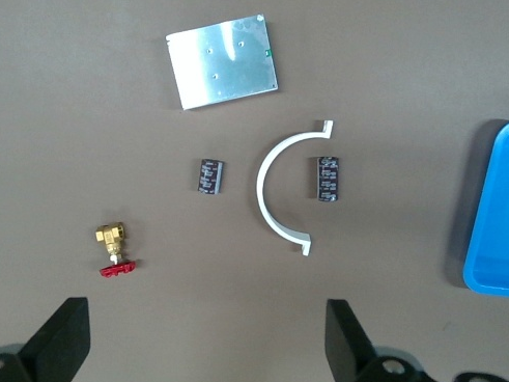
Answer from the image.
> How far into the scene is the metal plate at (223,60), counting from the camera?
52.7 cm
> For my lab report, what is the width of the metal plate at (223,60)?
12.9 cm
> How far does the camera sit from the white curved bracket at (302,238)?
59.1 cm
